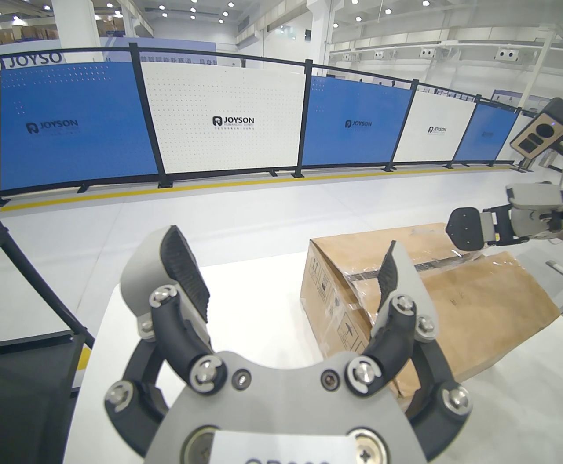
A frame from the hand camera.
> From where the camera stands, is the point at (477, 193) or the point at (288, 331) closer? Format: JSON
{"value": "point at (288, 331)"}
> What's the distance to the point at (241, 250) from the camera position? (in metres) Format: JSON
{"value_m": 1.48}
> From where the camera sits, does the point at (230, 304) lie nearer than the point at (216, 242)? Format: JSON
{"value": true}
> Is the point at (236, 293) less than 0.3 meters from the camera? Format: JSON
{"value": false}
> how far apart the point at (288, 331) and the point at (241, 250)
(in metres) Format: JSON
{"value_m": 1.14}
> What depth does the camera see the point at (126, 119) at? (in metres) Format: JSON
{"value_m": 1.73}
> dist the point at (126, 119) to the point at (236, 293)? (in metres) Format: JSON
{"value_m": 2.12}
